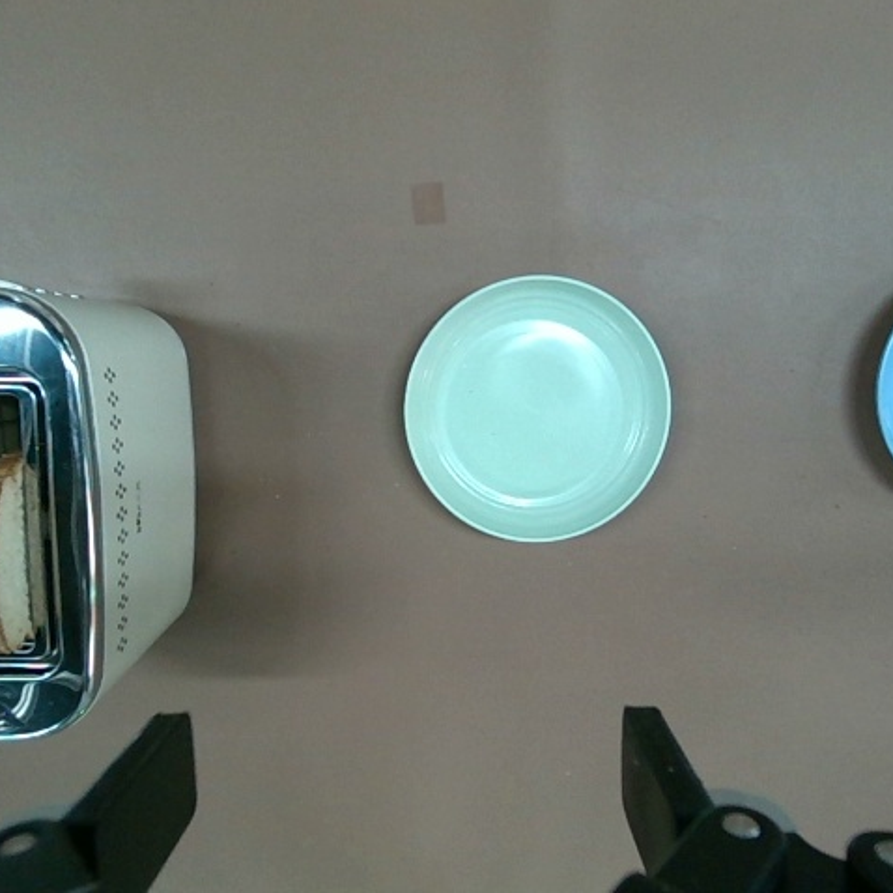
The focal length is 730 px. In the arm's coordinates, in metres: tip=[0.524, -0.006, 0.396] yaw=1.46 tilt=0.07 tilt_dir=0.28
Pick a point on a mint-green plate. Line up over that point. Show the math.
Mint-green plate: at (537, 410)
Going straight down, the gripper lands at: (431, 458)
Offset right in the image ≈ 0.081 m
Offset up in the image ≈ 0.034 m
Image right, in the arm's axes = (cos(yaw), sin(yaw)) = (cos(1.46), sin(1.46)) = (0.111, 0.994)
Image up, in the arm's axes = (-sin(yaw), cos(yaw)) = (-0.994, 0.111)
Move = offset right × image right + offset up × image up = 0.081 × (0.111, 0.994) + 0.034 × (-0.994, 0.111) = (-0.025, 0.084) m
Target = tip + move = (0.524, -0.006) + (-0.025, 0.084) = (0.499, 0.078) m
Length of the move = √((-0.025)² + 0.084²) = 0.088 m
Already lined up (within 0.02 m)? 0.088 ≥ 0.02, so no
